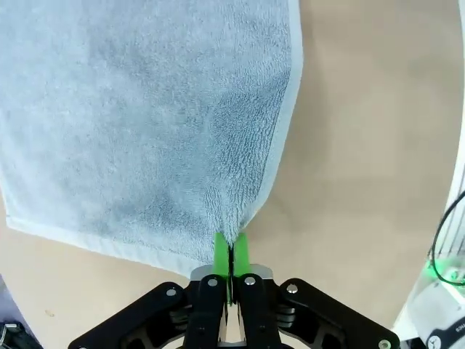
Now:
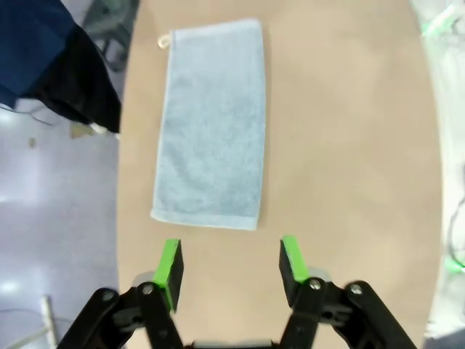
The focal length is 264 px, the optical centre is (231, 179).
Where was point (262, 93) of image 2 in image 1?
[79, 27]
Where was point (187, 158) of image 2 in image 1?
[5, 150]
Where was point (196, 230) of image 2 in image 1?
[36, 241]
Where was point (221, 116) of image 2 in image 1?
[28, 81]
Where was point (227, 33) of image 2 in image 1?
out of view
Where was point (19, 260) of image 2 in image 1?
out of view
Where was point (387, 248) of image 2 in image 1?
hidden
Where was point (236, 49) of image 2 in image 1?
out of view
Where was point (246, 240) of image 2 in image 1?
[88, 262]
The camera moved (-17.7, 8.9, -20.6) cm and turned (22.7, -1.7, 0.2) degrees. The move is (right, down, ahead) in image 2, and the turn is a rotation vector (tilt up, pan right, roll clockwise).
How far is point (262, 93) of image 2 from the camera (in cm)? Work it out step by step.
Same point in image 1: (79, 27)
Lens distortion: too large to triangulate
Estimated depth ≈ 41.9 cm
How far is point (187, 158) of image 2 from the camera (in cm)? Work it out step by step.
Same point in image 1: (5, 150)
Lens distortion: too large to triangulate
Estimated depth ≈ 42.7 cm
